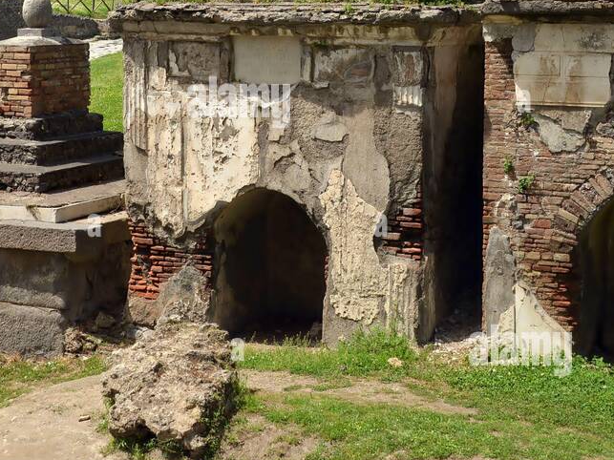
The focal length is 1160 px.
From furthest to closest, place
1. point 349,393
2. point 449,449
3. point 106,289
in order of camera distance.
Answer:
point 106,289 → point 349,393 → point 449,449

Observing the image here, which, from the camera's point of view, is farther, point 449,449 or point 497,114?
point 497,114

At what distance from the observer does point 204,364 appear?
9.26 m

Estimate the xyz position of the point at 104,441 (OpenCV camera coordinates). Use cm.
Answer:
(-158, 165, 907)

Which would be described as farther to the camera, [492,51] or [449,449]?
[492,51]

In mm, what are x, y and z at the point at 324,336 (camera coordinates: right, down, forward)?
(163, 1034, 11415)

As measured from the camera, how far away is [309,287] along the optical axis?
43.3 ft

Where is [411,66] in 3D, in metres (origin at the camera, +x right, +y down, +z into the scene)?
(0.95, -1.50, 10.56)

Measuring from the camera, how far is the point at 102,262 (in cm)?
1215

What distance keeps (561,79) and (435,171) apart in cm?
151

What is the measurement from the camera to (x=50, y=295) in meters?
11.7

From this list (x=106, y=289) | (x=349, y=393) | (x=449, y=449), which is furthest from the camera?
(x=106, y=289)

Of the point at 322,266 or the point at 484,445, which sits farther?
the point at 322,266

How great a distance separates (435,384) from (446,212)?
191 centimetres

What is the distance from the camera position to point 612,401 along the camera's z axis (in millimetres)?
9558

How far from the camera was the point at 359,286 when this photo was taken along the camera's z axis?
11116 mm

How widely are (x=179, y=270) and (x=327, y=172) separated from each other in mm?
1987

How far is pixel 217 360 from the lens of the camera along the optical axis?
9.43m

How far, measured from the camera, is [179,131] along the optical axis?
11605 mm

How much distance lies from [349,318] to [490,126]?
2.29 meters

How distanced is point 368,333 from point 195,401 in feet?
8.77

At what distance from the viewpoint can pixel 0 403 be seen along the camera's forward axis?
10440 mm

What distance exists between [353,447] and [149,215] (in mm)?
4346
